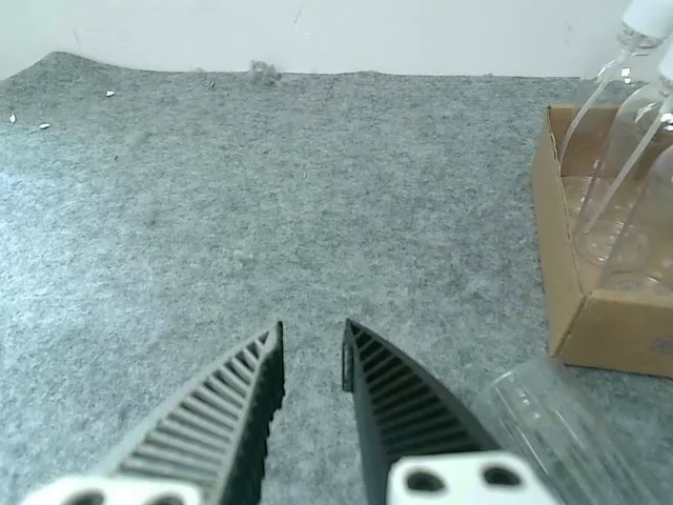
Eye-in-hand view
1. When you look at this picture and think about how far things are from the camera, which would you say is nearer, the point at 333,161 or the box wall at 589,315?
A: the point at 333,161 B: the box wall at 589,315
B: the box wall at 589,315
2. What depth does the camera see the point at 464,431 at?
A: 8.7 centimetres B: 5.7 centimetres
A: 8.7 centimetres
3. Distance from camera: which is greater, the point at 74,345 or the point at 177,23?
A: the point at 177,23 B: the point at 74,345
A: the point at 177,23
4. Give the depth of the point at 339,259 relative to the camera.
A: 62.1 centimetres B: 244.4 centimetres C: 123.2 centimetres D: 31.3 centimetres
D: 31.3 centimetres
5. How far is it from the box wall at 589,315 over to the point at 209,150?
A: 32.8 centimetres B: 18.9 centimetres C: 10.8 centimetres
A: 32.8 centimetres
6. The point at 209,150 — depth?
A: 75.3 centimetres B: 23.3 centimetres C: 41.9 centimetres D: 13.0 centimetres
C: 41.9 centimetres
